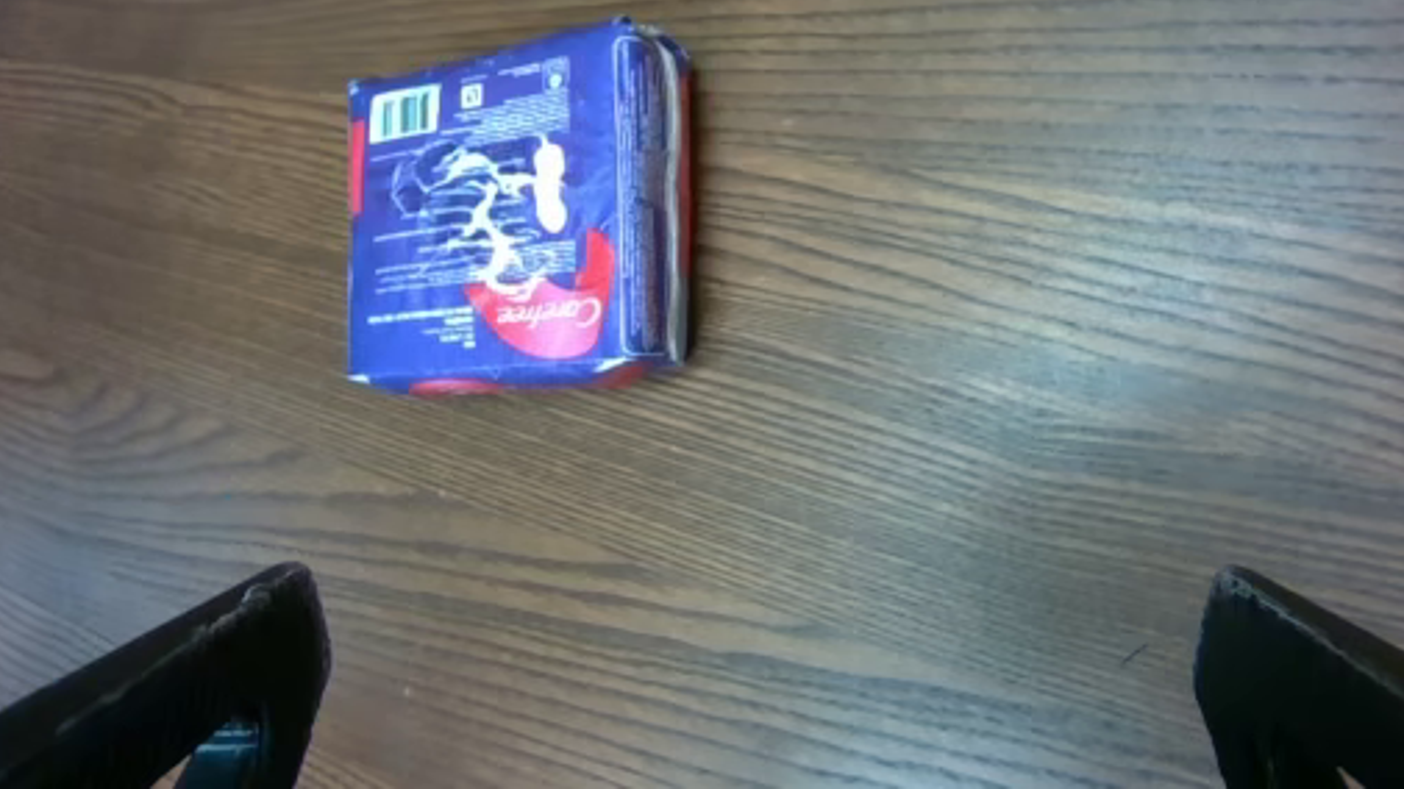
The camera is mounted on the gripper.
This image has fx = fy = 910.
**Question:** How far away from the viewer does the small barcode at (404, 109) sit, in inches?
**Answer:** Roughly 13.0 inches from the viewpoint.

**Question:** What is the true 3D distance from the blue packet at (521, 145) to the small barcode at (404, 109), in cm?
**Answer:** About 5.7 centimetres.

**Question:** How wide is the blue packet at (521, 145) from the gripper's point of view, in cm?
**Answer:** Maybe 12.7 centimetres.

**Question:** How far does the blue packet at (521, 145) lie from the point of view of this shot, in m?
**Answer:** Roughly 0.308 metres from the viewpoint.

